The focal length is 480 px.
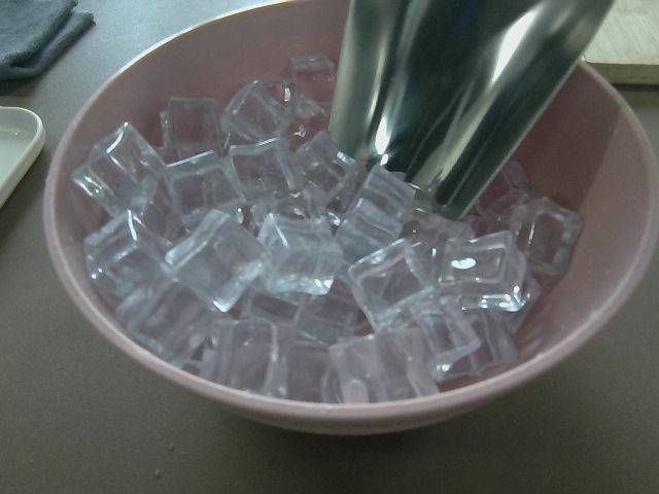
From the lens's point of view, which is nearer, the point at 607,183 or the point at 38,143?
the point at 607,183

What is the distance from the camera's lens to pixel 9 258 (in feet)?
0.861

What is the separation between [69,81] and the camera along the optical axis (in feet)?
1.187

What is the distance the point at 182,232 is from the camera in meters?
0.183

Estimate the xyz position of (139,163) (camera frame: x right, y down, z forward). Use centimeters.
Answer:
(-7.3, -3.3, 18.4)

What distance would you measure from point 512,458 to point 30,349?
223mm

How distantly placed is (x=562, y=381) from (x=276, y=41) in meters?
0.202

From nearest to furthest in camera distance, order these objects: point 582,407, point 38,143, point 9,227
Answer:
point 582,407 < point 9,227 < point 38,143

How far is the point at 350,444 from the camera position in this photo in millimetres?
198

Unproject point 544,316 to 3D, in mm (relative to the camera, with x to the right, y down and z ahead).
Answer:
(78, 24, 175)

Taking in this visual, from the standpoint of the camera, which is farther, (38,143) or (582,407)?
(38,143)

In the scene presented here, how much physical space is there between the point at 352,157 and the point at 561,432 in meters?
0.146

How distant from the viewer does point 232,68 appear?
0.725ft

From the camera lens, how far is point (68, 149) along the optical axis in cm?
16.5

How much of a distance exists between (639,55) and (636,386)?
9.42 inches

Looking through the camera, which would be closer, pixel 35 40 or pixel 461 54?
pixel 461 54

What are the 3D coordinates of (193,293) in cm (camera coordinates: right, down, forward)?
(-4.4, 1.4, 15.4)

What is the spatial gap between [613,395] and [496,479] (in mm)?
65

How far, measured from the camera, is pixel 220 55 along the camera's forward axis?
0.217 metres

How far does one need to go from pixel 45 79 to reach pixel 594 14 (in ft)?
1.223

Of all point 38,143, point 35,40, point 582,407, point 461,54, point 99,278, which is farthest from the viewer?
point 35,40

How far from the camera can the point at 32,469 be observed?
19.6 cm

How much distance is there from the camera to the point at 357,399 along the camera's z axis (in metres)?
0.129
